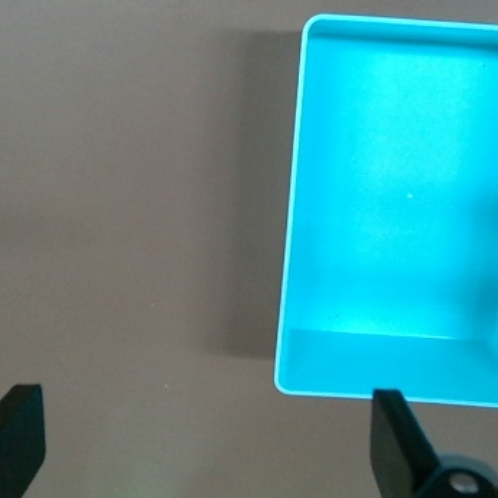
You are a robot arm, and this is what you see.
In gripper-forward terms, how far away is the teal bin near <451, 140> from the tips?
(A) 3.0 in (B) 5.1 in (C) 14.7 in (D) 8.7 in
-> C
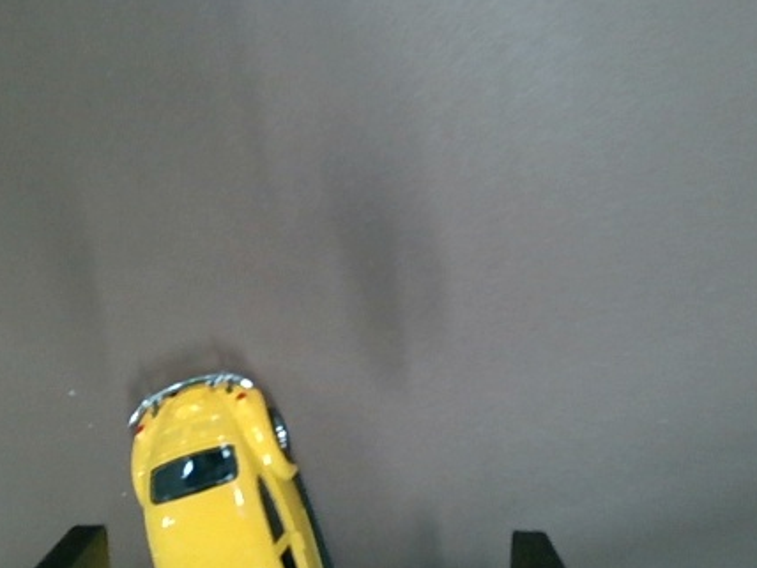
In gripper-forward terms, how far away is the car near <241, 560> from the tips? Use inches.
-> 1.0 in
